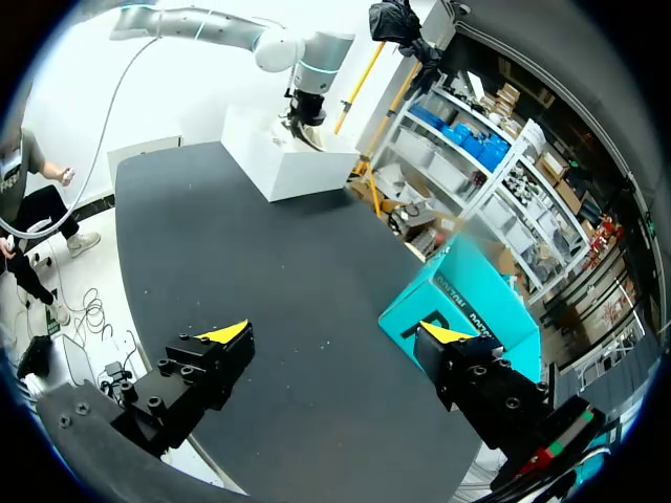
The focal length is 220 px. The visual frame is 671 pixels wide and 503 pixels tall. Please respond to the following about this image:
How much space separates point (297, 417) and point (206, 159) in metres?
0.685

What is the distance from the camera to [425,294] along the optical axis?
1.080ft

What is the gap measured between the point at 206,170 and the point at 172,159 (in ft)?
0.447

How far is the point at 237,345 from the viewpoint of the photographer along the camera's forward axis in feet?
0.289

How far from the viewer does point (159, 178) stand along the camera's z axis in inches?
16.64

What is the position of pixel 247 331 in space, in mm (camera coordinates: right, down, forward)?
(-46, 43, 104)

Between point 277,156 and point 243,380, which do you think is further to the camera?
point 277,156

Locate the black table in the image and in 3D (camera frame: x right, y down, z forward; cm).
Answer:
[261, 240], at (-15.6, -2.0, 44.2)

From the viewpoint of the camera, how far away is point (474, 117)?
69.68 inches

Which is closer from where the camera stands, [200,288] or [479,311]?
[200,288]

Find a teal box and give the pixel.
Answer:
(461, 304)

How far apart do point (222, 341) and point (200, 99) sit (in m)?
1.592

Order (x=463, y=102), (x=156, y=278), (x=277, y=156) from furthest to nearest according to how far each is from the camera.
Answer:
(x=463, y=102)
(x=277, y=156)
(x=156, y=278)

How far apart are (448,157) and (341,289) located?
2163mm

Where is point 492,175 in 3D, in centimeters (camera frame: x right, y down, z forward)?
(147.8, -70.4, 161.8)

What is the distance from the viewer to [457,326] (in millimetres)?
300

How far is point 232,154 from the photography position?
60.4cm

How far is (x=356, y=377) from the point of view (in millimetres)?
325

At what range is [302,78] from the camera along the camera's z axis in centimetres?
39.9
